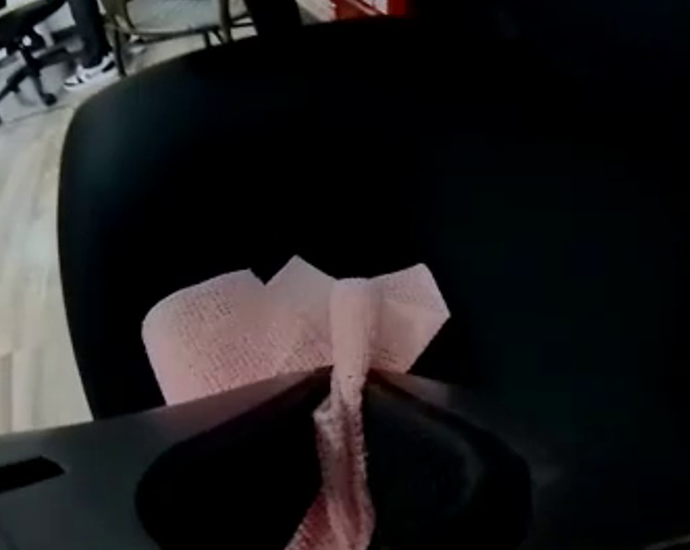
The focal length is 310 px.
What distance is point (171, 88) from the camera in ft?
0.663

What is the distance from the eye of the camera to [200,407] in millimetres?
77

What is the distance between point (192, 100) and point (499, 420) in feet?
0.873

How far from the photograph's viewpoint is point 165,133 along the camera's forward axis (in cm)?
19.6

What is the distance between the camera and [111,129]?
188 mm

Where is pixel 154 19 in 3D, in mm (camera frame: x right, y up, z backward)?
(-444, 563, -495)

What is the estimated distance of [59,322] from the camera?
0.553 m

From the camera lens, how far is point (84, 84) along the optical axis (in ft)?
3.251

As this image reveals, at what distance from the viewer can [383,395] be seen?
3.88 inches

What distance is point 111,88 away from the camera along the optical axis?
7.63 inches

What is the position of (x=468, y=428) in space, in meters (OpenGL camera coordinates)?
(0.028, -0.037, -0.069)

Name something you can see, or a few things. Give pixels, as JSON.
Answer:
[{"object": "seat", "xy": [300, 156]}, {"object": "cloth", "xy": [246, 324]}]

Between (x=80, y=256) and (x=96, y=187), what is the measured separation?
5.2 centimetres

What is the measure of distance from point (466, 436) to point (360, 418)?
1.82 inches

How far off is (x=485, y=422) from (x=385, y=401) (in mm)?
34
